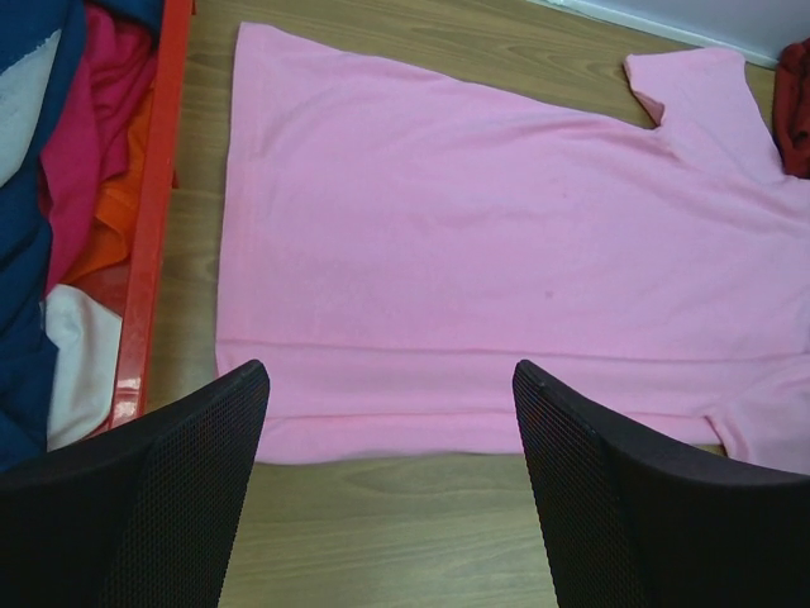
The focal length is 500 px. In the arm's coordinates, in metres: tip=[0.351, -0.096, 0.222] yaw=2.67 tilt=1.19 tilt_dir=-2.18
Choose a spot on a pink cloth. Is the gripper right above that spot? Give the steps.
Pink cloth: at (85, 151)
Spot straight below the gripper: (303, 420)
Offset right in the picture ≈ -0.142 m
Offset up in the picture ≈ 0.150 m
Picture right, in the arm's axes = (cos(yaw), sin(yaw)) = (cos(2.67), sin(2.67)) = (-0.891, 0.454)
Picture up, in the arm's axes = (-sin(yaw), cos(yaw)) = (-0.454, -0.891)
Move = offset right × picture right + offset up × picture up = -0.142 × (-0.891, 0.454) + 0.150 × (-0.454, -0.891) = (0.058, -0.198) m
New position = tip + move = (0.351, -0.096) + (0.058, -0.198) = (0.409, -0.294) m
Distance to move = √(0.058² + (-0.198)²) = 0.206 m
Lined up (within 0.02 m)? 0.206 ≥ 0.02, so no
